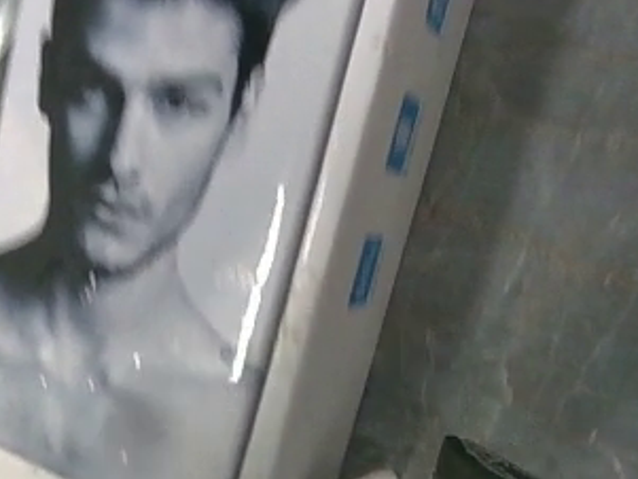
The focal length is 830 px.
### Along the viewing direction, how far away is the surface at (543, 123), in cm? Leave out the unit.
20.1

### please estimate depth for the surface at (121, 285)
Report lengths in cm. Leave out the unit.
16.5

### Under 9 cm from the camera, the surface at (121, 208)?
No

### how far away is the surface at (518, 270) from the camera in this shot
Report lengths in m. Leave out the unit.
0.202

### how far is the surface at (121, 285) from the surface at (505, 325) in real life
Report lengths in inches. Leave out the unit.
3.6

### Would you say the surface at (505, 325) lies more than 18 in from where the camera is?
No

